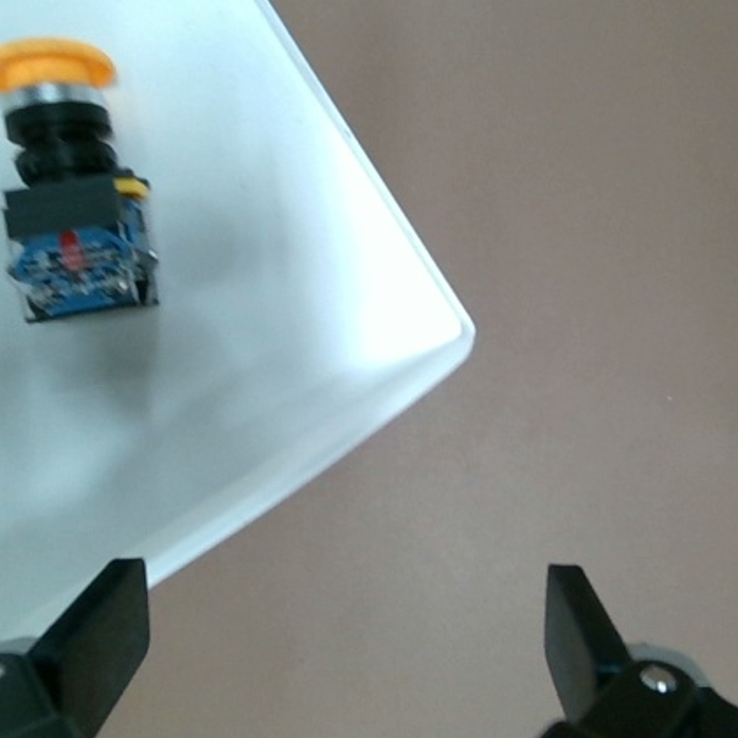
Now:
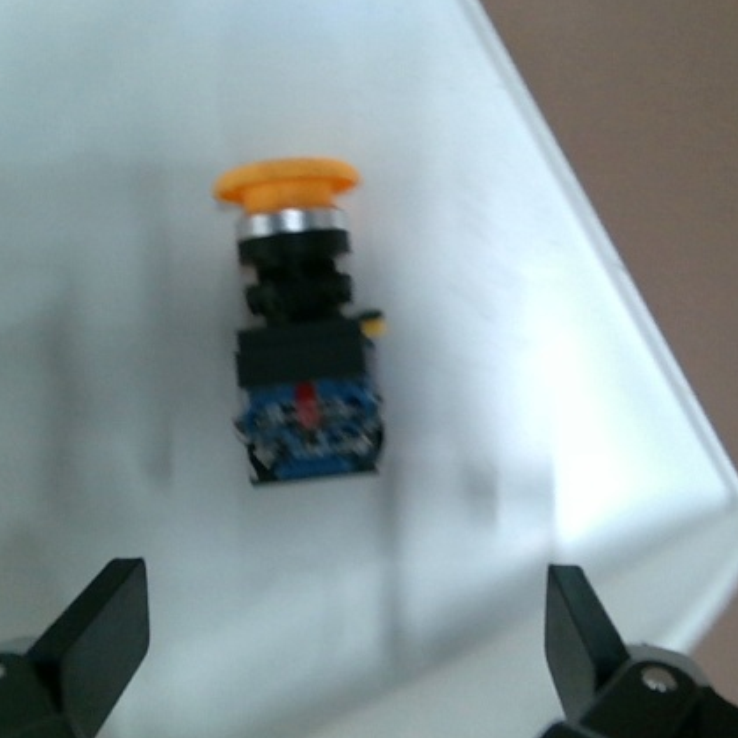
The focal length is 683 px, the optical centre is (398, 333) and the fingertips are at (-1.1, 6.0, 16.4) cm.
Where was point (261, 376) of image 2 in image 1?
[28, 228]
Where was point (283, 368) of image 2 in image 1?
[47, 220]
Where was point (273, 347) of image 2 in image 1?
[37, 202]
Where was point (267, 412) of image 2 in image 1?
[36, 258]
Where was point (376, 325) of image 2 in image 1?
[130, 184]
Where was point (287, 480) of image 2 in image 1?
[58, 317]
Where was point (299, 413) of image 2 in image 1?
[64, 258]
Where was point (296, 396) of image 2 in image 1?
[60, 243]
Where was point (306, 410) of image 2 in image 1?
[70, 255]
